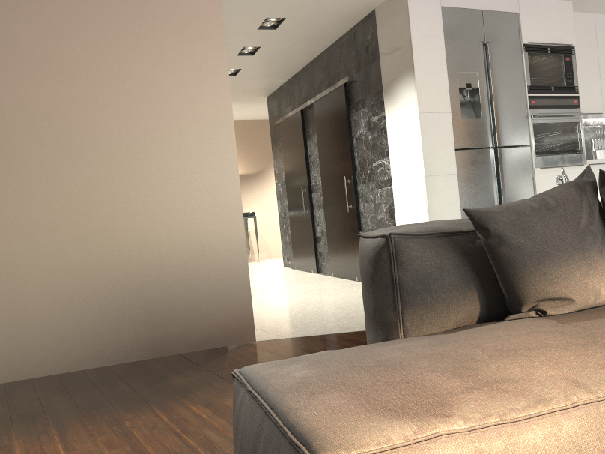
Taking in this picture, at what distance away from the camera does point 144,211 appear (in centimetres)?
393

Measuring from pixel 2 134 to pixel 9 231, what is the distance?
20.8 inches

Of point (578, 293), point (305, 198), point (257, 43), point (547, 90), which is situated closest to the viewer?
point (578, 293)

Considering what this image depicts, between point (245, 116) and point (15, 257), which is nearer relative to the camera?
point (15, 257)

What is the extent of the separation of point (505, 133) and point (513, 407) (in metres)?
4.83

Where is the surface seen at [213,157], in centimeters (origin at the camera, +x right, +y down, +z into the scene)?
(-54, -42, 404)

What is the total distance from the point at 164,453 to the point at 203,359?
1.49 m

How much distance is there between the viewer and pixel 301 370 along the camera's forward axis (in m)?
1.50

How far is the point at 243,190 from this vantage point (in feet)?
38.3

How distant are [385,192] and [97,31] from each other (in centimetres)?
296

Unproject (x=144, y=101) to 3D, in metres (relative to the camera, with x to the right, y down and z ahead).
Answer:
(-0.92, -0.74, 3.94)

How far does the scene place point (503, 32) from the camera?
5.63 metres

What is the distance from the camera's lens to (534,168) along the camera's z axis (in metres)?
5.75

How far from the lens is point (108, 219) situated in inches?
153

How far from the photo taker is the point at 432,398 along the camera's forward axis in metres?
1.18

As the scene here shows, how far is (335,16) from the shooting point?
19.5 feet

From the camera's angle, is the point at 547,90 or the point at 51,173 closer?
the point at 51,173

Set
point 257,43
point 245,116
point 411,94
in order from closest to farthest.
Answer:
point 411,94 → point 257,43 → point 245,116

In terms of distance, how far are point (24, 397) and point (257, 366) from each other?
215 cm

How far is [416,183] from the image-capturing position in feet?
17.6

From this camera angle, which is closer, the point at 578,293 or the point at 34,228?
the point at 578,293

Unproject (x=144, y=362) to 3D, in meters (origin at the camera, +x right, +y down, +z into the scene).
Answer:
(-0.90, 0.77, 3.86)

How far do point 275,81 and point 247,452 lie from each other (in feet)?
24.8
